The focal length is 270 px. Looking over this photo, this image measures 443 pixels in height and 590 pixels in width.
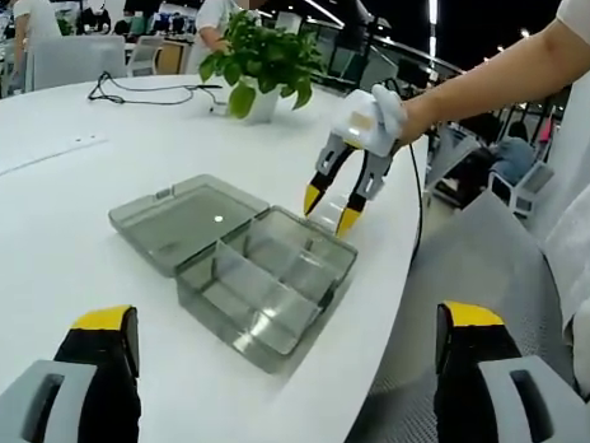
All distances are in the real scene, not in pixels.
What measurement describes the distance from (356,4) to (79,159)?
2.13 metres

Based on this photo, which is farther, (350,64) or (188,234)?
(350,64)

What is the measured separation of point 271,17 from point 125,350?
230.98 inches

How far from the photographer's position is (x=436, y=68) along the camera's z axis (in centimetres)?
402.1

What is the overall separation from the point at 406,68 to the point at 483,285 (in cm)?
514.3

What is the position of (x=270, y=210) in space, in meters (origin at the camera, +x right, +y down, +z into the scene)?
(-0.029, -0.013, 0.316)

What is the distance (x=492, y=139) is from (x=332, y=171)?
11.244 feet

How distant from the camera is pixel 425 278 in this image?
1.126 feet

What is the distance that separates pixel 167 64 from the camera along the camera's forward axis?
3680 mm

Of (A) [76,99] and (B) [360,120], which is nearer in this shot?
(B) [360,120]

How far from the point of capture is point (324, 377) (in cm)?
20.9

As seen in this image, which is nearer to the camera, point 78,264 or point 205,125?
point 78,264

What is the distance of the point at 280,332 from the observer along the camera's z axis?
0.777 feet

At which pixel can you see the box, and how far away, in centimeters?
(242, 261), 23.6 centimeters

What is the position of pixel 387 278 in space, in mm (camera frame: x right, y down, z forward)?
(124, 78, 343)

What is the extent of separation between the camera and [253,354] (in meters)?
0.21

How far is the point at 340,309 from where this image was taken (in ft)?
0.92

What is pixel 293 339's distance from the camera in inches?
9.20
